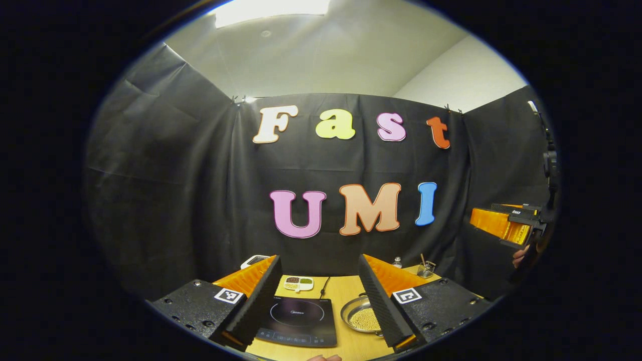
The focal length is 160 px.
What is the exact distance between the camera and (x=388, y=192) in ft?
2.613

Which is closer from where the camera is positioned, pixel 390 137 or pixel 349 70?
pixel 390 137

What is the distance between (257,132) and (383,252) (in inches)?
44.64

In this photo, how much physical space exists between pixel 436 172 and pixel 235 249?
130.9 cm

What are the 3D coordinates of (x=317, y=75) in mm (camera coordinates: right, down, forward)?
(-53, -1757, 1826)

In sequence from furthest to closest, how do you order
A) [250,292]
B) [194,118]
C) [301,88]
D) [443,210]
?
[301,88] → [443,210] → [194,118] → [250,292]

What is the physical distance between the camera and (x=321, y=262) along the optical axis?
2.647ft

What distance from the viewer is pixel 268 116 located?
931mm

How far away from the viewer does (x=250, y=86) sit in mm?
1923

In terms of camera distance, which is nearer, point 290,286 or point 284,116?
point 290,286

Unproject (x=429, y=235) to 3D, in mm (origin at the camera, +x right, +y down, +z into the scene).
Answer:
(672, 370, 784)

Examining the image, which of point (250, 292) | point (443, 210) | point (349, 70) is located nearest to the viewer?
point (250, 292)

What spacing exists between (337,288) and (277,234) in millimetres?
472

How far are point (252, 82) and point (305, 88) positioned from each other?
85.3cm

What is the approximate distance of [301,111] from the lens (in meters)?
0.926

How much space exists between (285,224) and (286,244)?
0.437 ft

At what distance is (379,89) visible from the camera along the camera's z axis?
80.94 inches

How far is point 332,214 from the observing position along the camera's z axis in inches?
31.91

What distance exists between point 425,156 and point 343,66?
6.074ft

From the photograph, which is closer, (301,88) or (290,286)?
(290,286)

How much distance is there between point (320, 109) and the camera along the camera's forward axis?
916 mm

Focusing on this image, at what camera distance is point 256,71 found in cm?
161.6

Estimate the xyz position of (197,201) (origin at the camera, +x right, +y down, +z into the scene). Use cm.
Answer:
(-62.2, 10.8, 63.3)
